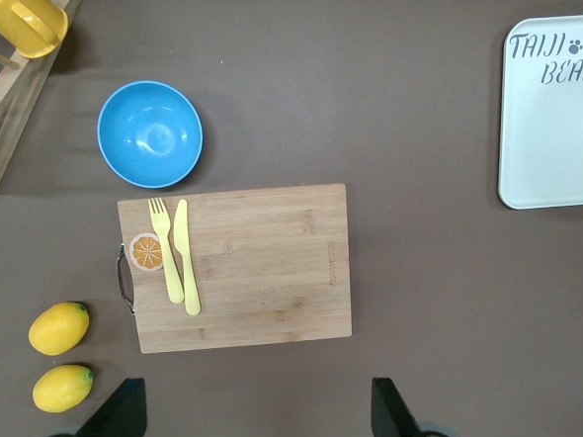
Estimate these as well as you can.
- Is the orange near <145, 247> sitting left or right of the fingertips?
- That's left.
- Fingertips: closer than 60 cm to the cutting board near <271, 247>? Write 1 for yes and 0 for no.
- 1
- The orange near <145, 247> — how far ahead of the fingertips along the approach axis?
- That'd be 39.6 cm.
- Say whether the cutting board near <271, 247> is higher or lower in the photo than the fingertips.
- In the photo, the cutting board near <271, 247> appears higher than the fingertips.
